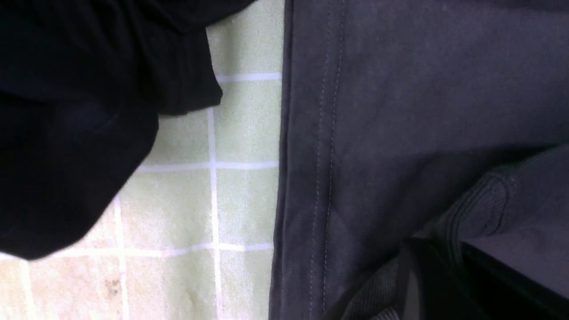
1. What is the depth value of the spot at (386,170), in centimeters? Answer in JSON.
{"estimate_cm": 17.6}
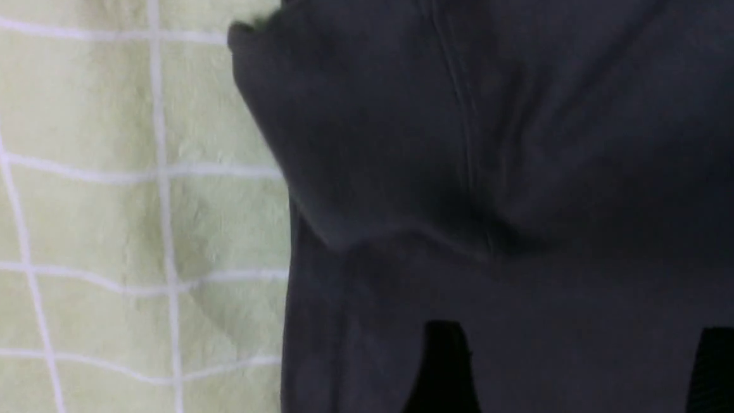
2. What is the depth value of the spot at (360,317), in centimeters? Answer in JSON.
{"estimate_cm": 20.4}
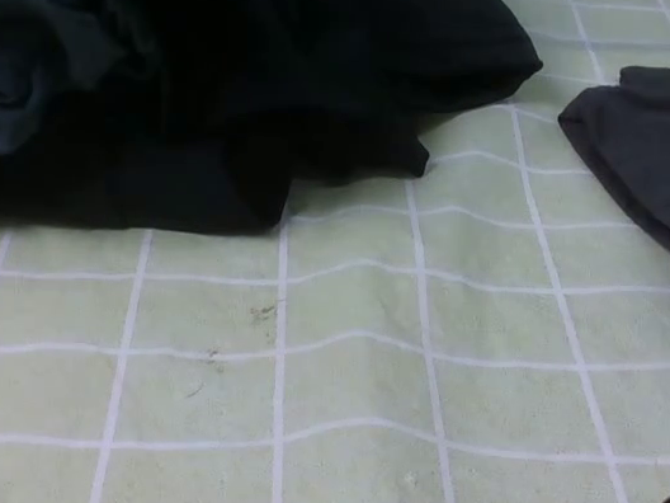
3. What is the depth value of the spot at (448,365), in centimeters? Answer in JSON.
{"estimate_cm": 35.4}
